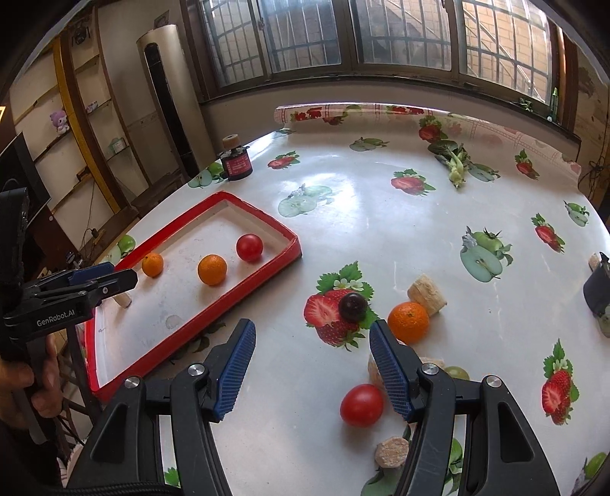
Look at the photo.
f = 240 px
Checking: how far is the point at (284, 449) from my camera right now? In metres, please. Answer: 0.140 metres.
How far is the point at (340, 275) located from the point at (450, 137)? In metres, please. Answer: 0.483 metres.
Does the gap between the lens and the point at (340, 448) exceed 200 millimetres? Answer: No.
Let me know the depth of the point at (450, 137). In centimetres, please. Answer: 43.9 centimetres.
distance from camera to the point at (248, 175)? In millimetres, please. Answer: 452 millimetres.
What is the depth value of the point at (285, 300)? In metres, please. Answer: 0.236 metres.
